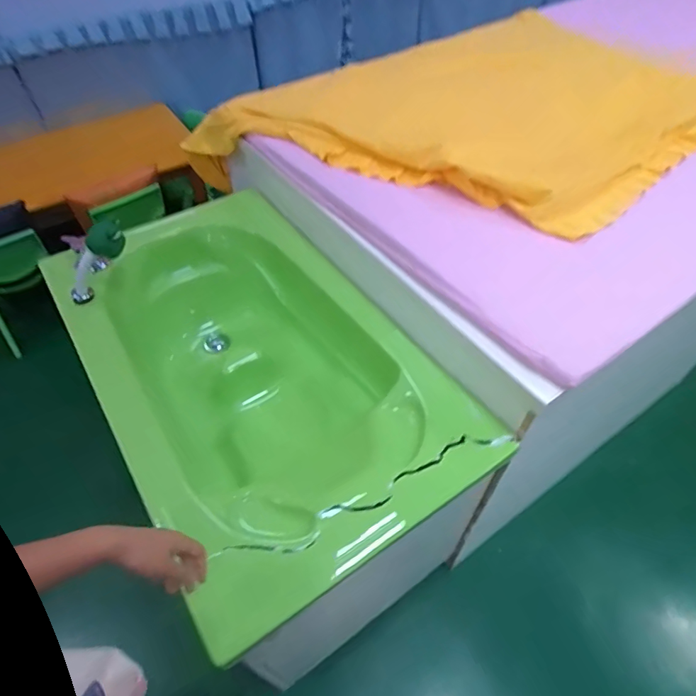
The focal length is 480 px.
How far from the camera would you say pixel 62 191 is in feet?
5.911

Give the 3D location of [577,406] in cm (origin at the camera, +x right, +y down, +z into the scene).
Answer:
(75.0, 19.1, 156.9)

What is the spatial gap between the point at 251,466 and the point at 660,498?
5.256 feet

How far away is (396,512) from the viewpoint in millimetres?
753

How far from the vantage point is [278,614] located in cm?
64.9

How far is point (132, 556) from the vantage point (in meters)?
0.507

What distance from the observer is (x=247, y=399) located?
1076 millimetres

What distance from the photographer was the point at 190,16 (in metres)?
1.853

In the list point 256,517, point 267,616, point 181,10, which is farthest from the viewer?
point 181,10

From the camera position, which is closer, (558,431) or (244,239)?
(244,239)

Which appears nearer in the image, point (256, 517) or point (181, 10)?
point (256, 517)

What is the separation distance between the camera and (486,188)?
0.986 meters

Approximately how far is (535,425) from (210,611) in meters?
1.231

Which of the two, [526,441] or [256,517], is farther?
[526,441]

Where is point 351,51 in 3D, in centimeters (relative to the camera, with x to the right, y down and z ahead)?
(1.7, -154.1, 249.1)

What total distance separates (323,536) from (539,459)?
110.6 centimetres

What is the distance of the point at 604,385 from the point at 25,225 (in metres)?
1.904

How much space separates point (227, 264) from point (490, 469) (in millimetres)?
810

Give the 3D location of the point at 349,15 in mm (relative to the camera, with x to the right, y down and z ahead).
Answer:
(9, -1637, 2359)

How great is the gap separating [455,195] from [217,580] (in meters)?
0.852

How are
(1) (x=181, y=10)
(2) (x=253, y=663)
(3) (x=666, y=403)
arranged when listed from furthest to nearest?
1. (3) (x=666, y=403)
2. (1) (x=181, y=10)
3. (2) (x=253, y=663)

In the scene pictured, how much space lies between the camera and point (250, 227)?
4.007 feet

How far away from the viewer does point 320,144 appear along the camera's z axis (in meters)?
1.118
